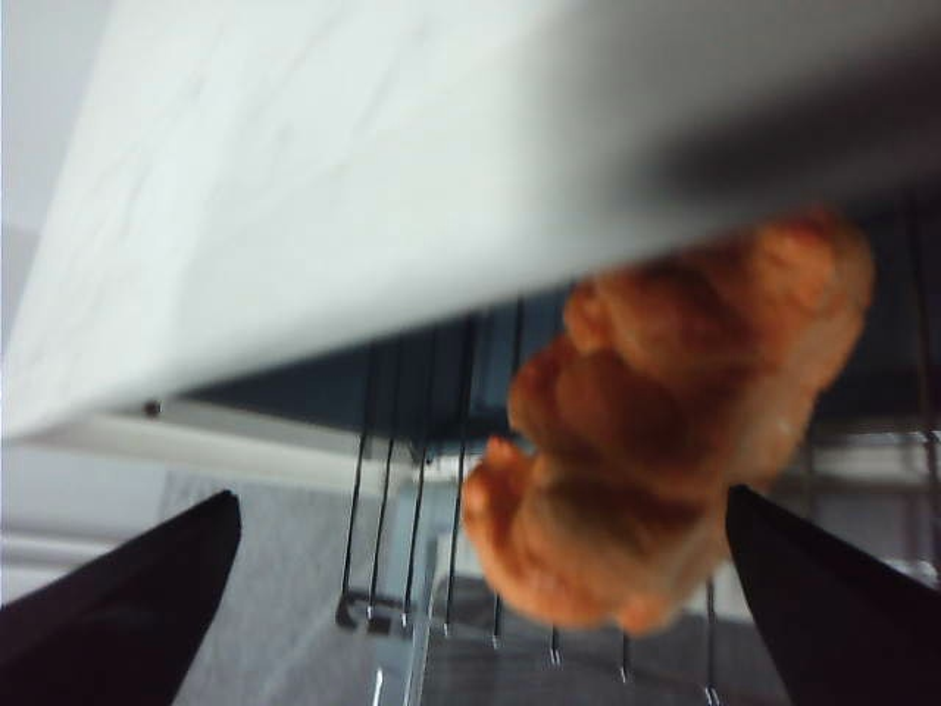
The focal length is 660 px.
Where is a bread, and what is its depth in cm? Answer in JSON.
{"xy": [691, 364], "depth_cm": 12.3}
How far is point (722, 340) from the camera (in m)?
0.121
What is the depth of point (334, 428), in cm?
27.5
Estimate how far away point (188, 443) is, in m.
0.244
